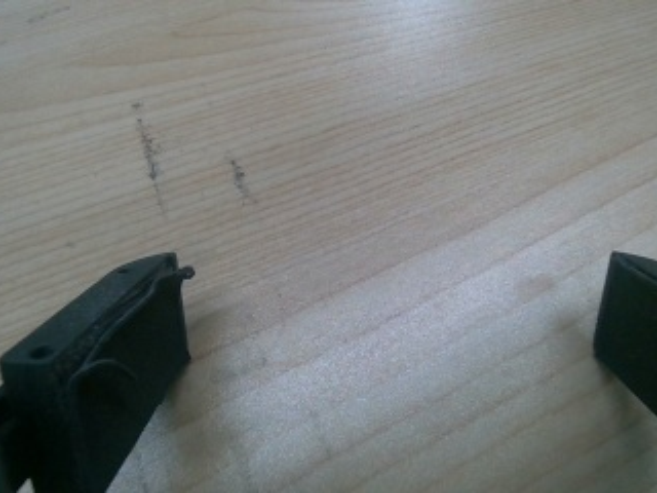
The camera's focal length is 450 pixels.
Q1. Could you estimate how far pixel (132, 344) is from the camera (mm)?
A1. 72 mm

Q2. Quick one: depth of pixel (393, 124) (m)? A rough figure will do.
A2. 0.13 m

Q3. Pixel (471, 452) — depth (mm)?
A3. 88 mm

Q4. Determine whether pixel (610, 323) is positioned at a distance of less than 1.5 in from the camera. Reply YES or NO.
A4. NO

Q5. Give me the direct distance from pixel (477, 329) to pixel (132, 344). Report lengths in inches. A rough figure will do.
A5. 3 in

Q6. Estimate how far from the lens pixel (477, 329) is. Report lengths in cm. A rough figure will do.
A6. 10 cm

